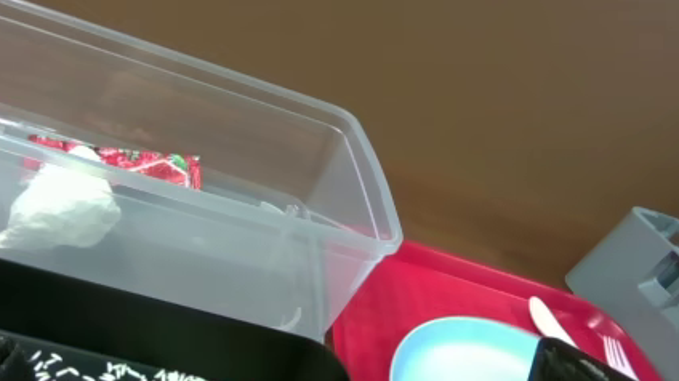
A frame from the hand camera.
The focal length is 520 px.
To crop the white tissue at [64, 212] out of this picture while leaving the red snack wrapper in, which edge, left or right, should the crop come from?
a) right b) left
b
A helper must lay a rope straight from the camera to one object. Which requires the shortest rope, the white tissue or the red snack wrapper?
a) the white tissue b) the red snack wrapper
a
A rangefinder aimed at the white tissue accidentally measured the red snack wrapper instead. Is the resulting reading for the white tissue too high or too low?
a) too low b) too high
b
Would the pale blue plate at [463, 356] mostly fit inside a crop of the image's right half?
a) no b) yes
b
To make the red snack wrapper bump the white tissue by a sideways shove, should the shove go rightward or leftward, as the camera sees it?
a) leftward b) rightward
a
